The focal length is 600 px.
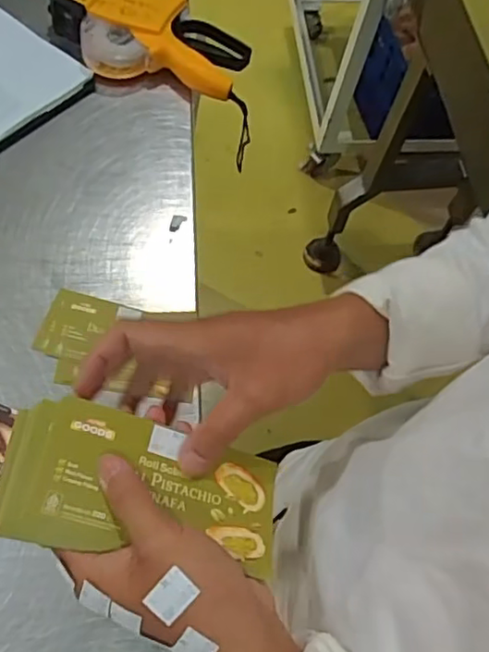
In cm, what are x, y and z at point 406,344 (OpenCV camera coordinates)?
(9.2, 1.2, 36.7)

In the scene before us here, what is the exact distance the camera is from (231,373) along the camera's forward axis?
330 millimetres

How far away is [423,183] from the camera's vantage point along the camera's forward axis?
1.450 m

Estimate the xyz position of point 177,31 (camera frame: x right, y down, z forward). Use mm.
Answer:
(-88, -357, 744)

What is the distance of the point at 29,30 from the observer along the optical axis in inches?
29.06

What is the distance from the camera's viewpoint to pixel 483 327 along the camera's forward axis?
0.368 m

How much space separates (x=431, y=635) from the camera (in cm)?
27.5

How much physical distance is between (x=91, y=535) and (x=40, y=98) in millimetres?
569

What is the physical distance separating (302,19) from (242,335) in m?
2.007

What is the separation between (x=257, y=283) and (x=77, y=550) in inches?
58.03

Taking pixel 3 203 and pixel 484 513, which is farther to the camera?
pixel 3 203

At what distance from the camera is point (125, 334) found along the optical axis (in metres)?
0.336

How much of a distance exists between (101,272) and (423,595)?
1.407 feet

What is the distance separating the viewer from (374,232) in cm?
177.2

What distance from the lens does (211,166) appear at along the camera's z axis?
170.0 centimetres

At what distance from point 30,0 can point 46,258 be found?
0.398 m

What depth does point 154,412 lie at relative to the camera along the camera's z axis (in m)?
0.341

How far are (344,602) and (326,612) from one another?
0.019 meters

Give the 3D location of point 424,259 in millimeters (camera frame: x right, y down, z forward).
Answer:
(105, -39, 380)
